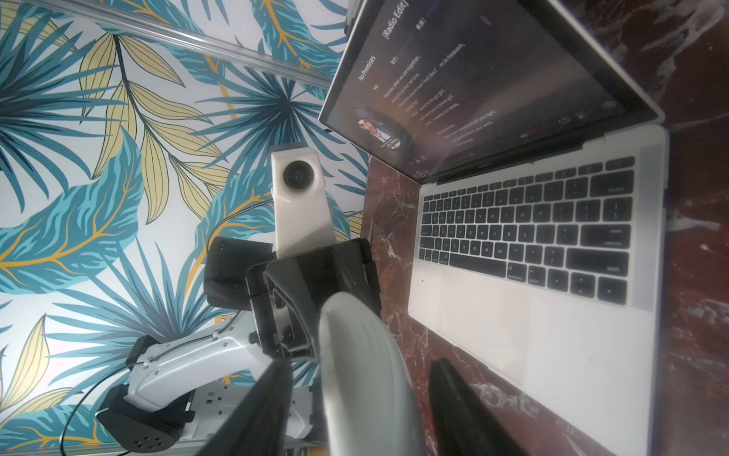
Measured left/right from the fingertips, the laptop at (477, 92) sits 9.9 centimeters right.
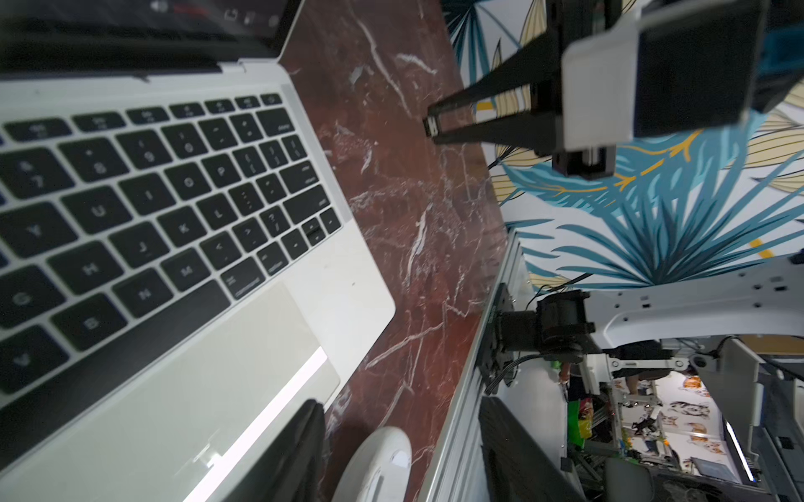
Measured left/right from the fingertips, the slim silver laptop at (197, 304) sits 10.5 centimeters left.
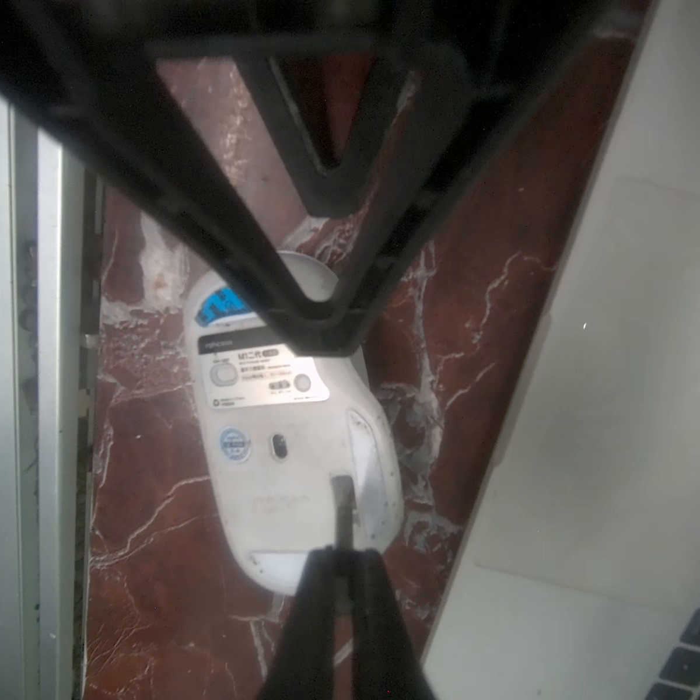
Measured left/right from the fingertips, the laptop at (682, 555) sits 12.8 centimeters right.
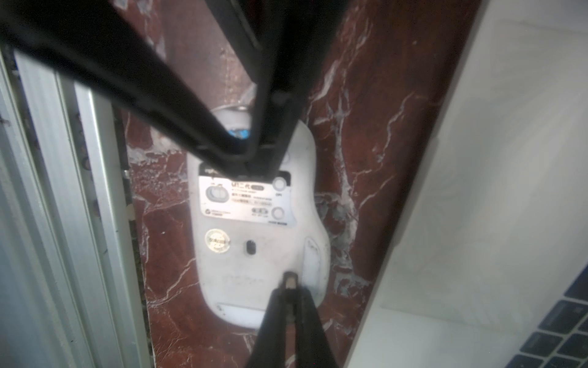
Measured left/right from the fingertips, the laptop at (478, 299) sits 10.7 centimeters right.
